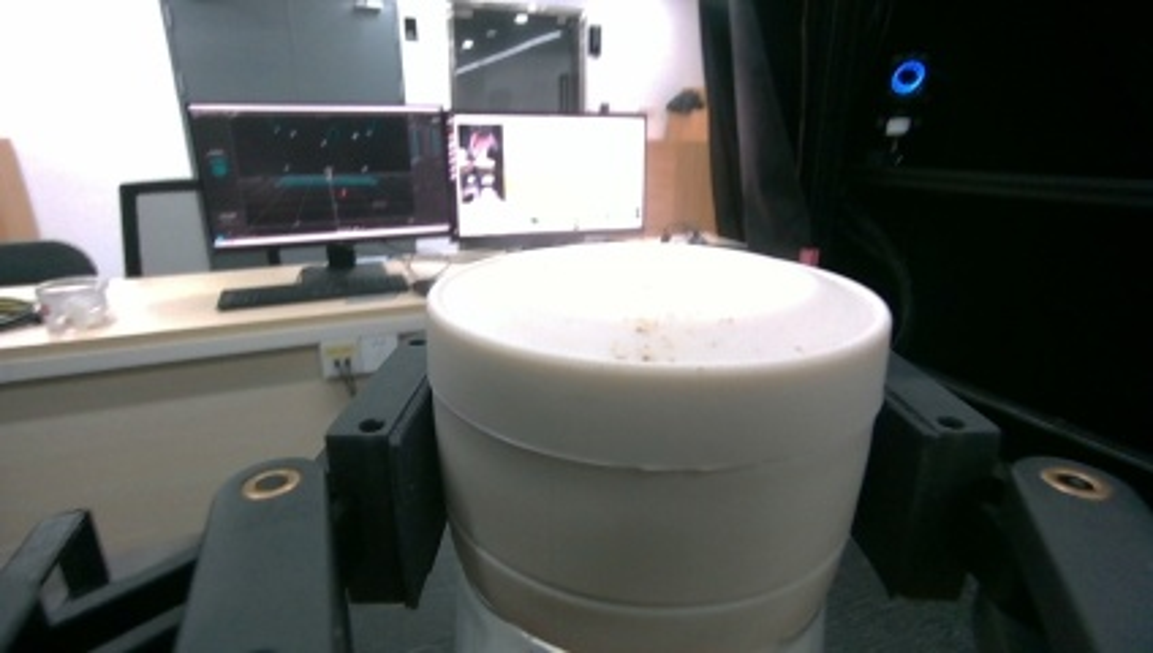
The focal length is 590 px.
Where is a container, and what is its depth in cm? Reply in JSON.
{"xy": [654, 420], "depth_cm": 5.7}
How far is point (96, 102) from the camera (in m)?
2.51
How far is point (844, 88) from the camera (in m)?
1.28
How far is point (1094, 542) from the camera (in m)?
0.06
